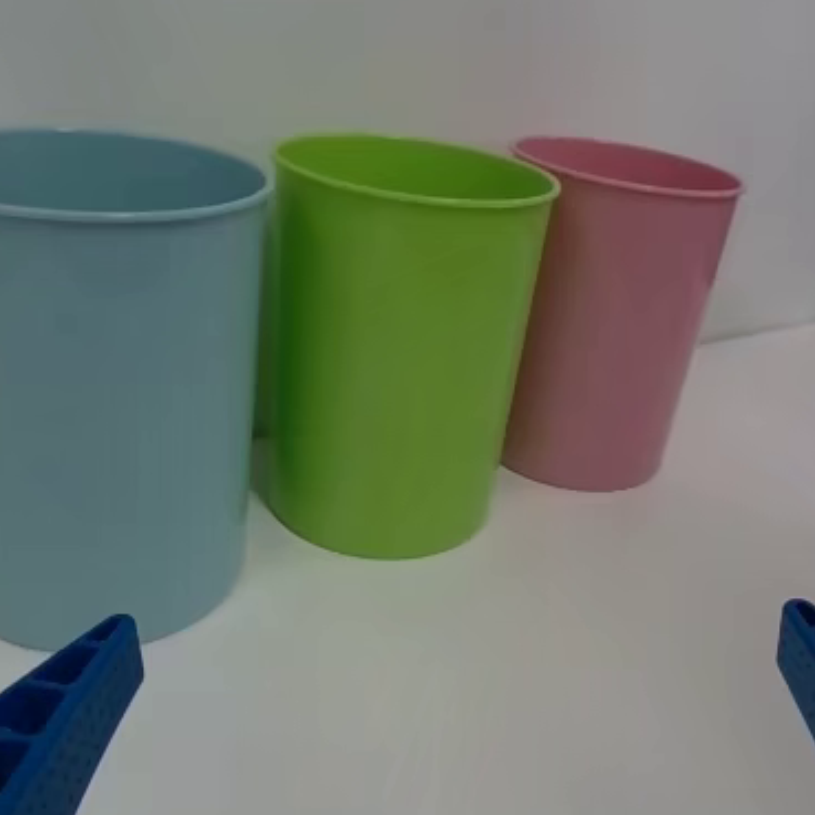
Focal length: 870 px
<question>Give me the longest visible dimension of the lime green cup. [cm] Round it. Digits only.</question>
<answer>27</answer>
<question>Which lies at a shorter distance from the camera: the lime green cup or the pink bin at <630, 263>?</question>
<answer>lime green cup</answer>
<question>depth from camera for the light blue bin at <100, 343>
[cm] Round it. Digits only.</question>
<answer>35</answer>
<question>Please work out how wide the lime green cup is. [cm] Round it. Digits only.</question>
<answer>14</answer>
